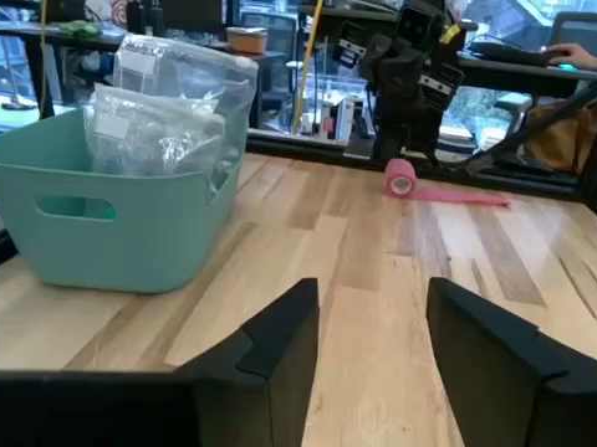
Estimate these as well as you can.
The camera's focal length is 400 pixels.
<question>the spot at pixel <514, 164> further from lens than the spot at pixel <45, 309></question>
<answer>yes</answer>
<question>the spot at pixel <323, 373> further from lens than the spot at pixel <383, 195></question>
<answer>no</answer>
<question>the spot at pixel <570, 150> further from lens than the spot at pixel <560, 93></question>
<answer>yes</answer>
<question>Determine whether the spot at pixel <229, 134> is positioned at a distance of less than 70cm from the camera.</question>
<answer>yes</answer>
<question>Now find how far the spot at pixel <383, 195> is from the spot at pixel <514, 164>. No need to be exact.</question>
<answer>~33cm</answer>
